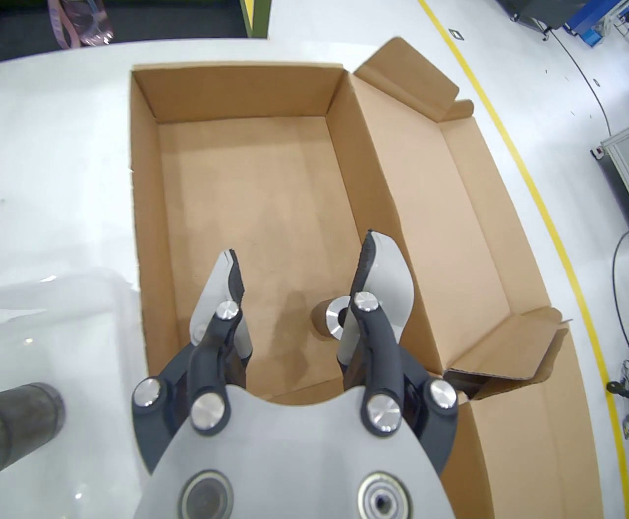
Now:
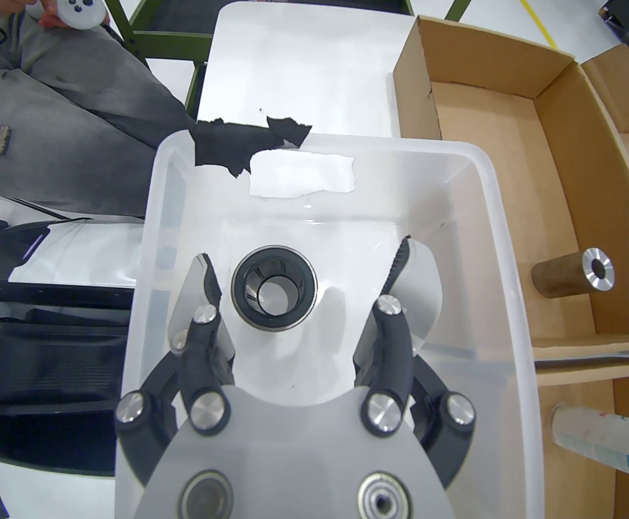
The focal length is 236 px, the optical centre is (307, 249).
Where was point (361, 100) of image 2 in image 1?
[117, 160]
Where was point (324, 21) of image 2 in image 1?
[80, 67]
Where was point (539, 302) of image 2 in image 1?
[320, 344]
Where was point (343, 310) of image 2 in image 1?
[103, 410]
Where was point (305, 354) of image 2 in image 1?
[73, 459]
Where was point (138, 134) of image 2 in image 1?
out of view
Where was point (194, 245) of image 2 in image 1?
out of view
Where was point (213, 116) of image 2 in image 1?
out of view
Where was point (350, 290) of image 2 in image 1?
[108, 387]
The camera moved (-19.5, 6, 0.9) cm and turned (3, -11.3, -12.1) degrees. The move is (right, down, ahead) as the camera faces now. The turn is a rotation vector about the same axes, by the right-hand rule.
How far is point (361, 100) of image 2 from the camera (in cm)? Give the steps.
Same point in image 1: (117, 160)
Lens distortion: too large to triangulate
Estimated depth ~ 27.5 cm
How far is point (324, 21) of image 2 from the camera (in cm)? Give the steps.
Same point in image 1: (80, 67)
Lens distortion: too large to triangulate
Estimated depth ~ 30.8 cm
